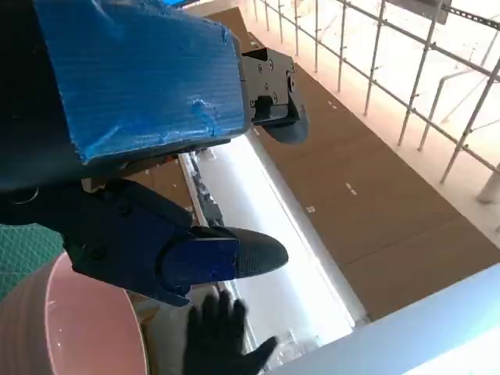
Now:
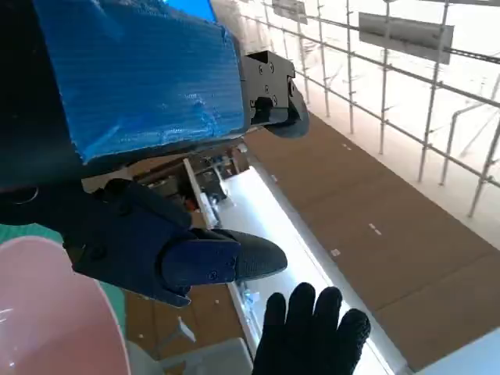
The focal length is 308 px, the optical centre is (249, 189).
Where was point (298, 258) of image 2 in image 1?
[275, 212]
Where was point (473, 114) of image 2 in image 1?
[459, 80]
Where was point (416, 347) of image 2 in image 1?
[376, 299]
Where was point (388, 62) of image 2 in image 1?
[384, 17]
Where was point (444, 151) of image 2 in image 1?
[427, 116]
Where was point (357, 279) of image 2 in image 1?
[329, 236]
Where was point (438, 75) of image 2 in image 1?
[432, 35]
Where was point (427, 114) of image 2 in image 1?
[416, 77]
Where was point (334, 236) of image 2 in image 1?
[311, 194]
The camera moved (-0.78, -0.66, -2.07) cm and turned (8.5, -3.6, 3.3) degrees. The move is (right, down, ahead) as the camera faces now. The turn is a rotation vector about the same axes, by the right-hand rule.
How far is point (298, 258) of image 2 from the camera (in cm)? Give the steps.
Same point in image 1: (275, 212)
Lens distortion: small
Corrected for the turn = (275, 212) rotated by (-8.5, 3.6, -3.3) degrees = (298, 257)
Shift in y = 257 − 258 = -1 px, too small to triangulate
Depth by eye ≈ 249.9 cm
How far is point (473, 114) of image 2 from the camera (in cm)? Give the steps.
Same point in image 1: (459, 80)
Lens distortion: small
Corrected for the turn = (459, 80) rotated by (-8.5, 3.6, -3.3) degrees = (473, 113)
Shift in y = 113 − 114 = -1 px, too small to triangulate
Depth by eye ≈ 236.6 cm
